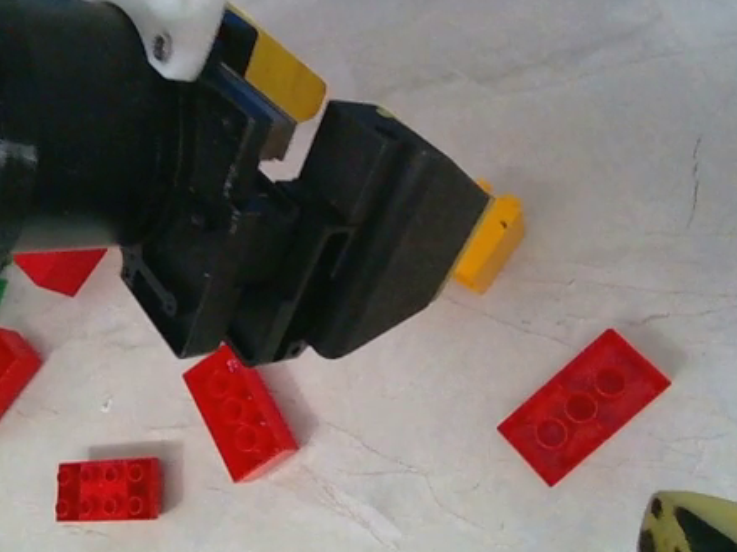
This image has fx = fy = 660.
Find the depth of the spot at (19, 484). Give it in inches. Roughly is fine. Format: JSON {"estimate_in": 15}
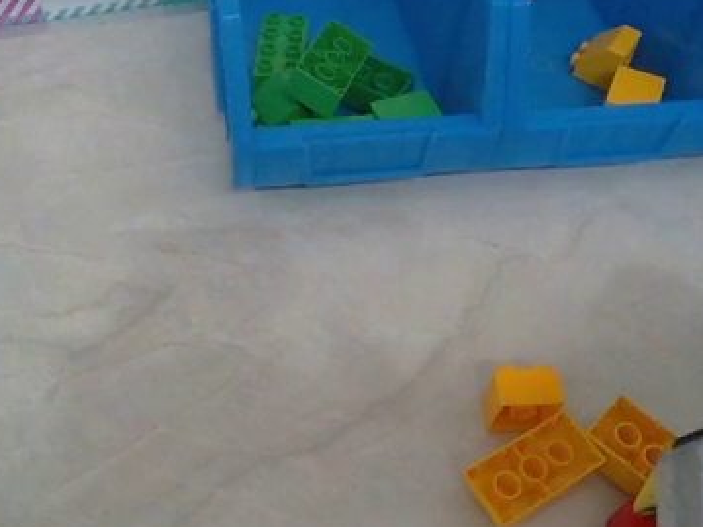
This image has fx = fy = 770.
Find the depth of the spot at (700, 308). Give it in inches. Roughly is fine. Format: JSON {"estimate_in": 18}
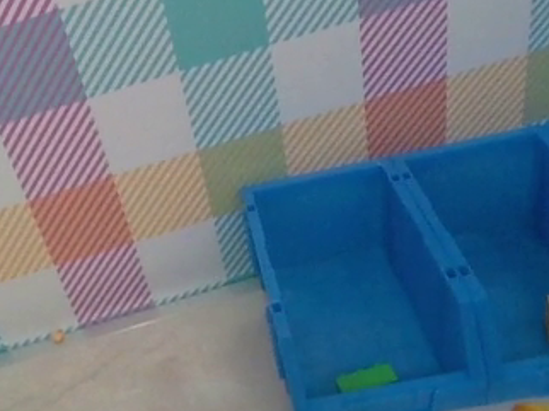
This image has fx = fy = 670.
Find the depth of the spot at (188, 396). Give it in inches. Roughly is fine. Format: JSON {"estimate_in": 25}
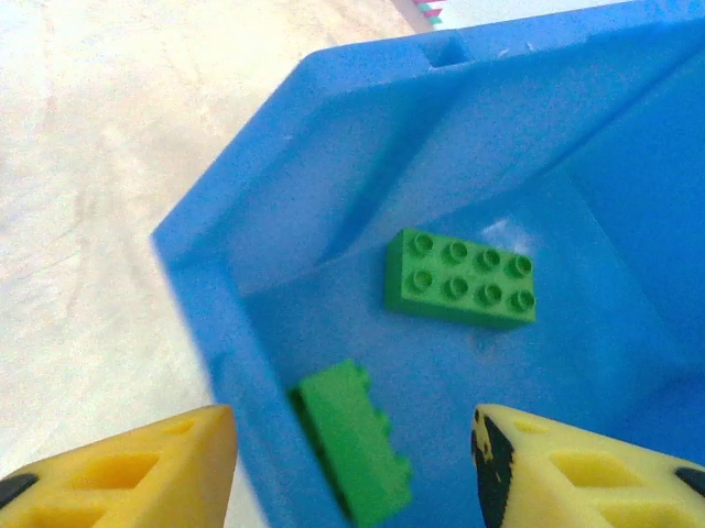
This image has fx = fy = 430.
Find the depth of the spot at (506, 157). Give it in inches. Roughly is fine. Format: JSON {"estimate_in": 7}
